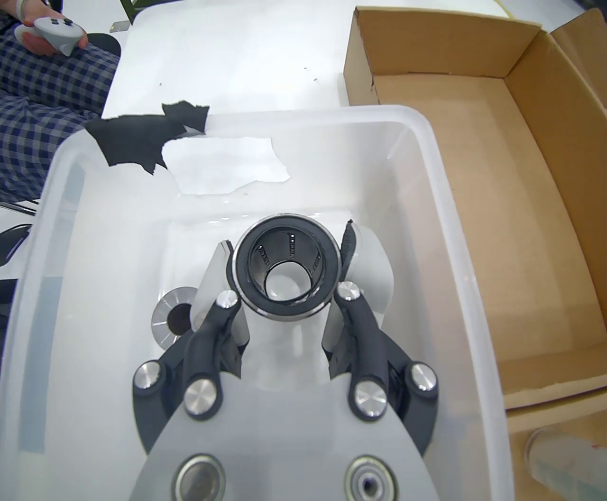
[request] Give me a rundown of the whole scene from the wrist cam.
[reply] A two-finger gripper is reaching into a translucent plastic tub and has a hollow ring-shaped part with a dark inside between its fingers. Another round metallic part with a hole sits in the tub to the left, and black and white tape is stuck on the far rim. An open cardboard box is to the right, and someone in checkered clothing is at the top left holding a light-colored controller-like device.
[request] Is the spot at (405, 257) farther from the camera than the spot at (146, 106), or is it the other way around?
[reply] The farther one is the spot at (146, 106).
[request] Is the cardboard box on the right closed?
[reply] No, it's open at the top.
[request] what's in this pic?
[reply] A robot gripper with a hollow cylindrical part between its fingers, over a clear plastic tub next to an open cardboard box.
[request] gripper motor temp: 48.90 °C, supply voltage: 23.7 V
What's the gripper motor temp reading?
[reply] 48.90 °C
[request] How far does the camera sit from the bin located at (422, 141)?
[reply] About 4.3 inches from the camera.
